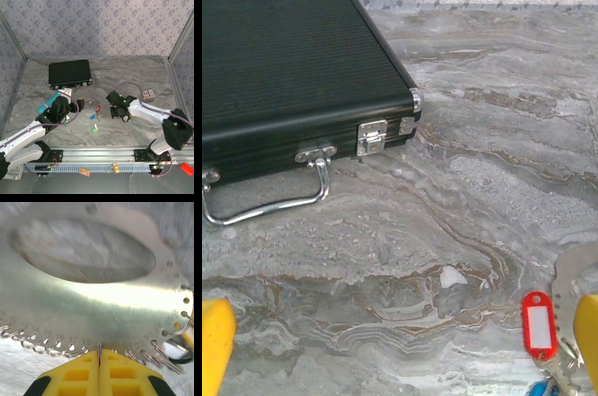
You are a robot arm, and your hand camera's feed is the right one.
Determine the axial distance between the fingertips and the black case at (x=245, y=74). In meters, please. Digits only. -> 0.227
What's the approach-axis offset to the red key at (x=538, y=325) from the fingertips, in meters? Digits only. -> 0.122
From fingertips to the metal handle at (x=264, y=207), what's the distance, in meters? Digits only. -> 0.213
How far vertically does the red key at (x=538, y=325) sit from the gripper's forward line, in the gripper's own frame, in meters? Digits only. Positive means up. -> -0.135
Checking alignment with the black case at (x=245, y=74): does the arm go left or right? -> left
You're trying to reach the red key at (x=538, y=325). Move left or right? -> right
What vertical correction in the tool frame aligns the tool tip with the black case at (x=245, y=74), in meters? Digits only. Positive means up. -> 0.035
